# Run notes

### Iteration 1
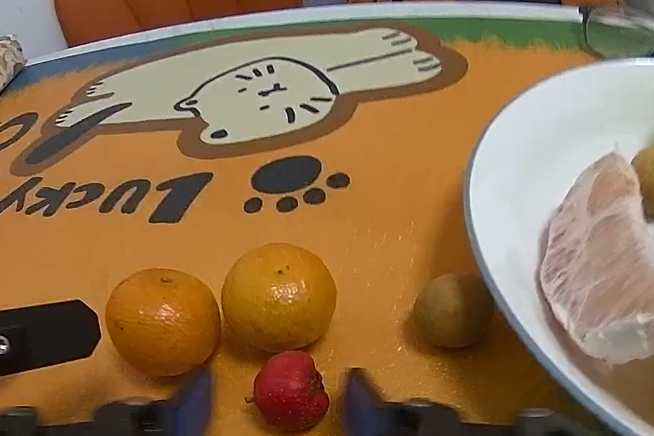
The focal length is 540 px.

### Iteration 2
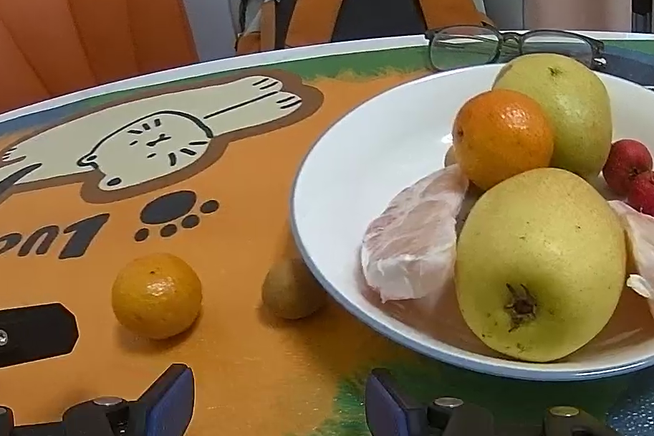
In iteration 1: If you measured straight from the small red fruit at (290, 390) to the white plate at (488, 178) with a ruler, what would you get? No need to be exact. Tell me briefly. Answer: Just about 10 centimetres.
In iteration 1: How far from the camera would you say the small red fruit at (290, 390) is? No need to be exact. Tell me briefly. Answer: The depth is 16 centimetres.
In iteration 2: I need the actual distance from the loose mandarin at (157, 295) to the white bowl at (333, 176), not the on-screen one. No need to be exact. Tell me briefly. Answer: Close to 10 centimetres.
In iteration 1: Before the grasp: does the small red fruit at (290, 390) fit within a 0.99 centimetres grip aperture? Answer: no
